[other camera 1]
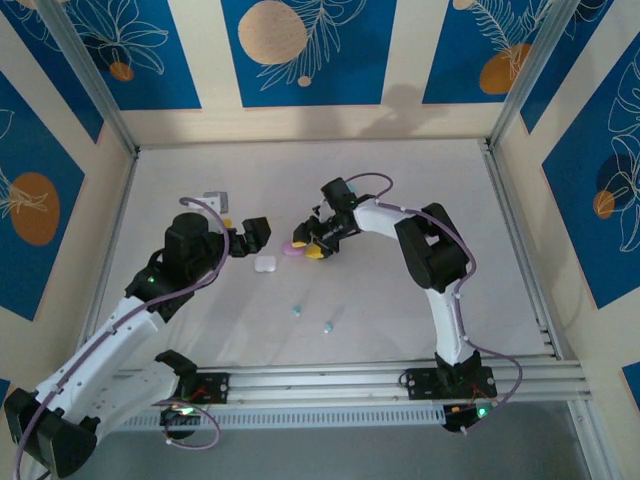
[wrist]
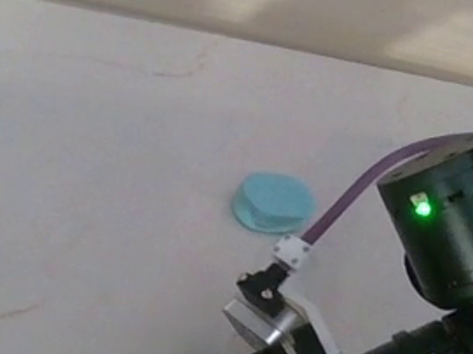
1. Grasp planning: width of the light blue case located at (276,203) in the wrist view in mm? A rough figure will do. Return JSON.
{"answer_mm": 60}
